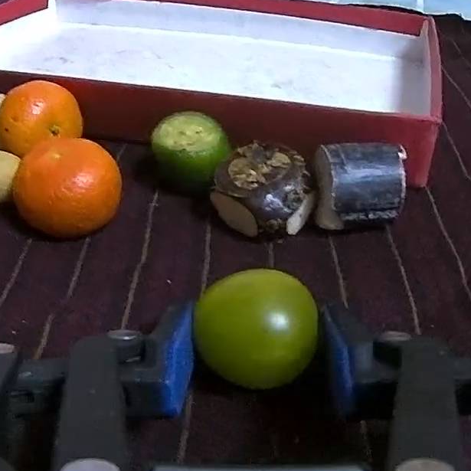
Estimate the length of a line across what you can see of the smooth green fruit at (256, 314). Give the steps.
Real span ≈ 2.9 cm
Opposite edges: (256, 269), (256, 390)
Span in pixels = 390 - 269 = 121 px
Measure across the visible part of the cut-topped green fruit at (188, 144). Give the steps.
Real span ≈ 3.2 cm
Opposite edges: (169, 178), (207, 115)
Span in pixels = √((207 - 169)² + (178 - 115)²) = 74 px
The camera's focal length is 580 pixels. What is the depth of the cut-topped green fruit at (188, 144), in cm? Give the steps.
Distance from the camera = focal length · real span / span in pixels = 580 · 3.2 / 74 = 25.1 cm
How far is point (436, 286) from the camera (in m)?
0.196
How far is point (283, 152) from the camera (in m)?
0.231
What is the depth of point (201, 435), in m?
0.138
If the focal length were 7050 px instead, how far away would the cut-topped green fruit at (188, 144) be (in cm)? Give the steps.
Distance from the camera = focal length · real span / span in pixels = 7050 · 3.2 / 74 = 304.9 cm
